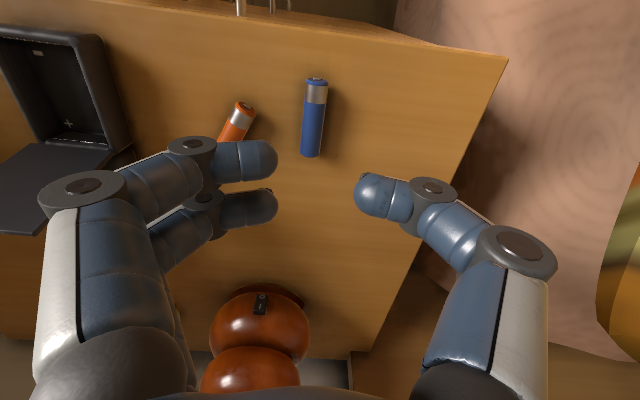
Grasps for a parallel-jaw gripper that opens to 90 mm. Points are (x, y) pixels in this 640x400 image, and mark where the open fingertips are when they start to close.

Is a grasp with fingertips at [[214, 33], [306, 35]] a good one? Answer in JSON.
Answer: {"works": false, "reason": "misses"}

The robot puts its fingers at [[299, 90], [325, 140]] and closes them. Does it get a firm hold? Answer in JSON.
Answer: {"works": false, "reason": "too_narrow"}

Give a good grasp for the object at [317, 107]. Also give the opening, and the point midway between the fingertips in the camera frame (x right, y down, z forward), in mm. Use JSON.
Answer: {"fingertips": [[285, 113], [340, 120]], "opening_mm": 37, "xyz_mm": [-4, -55, 177]}

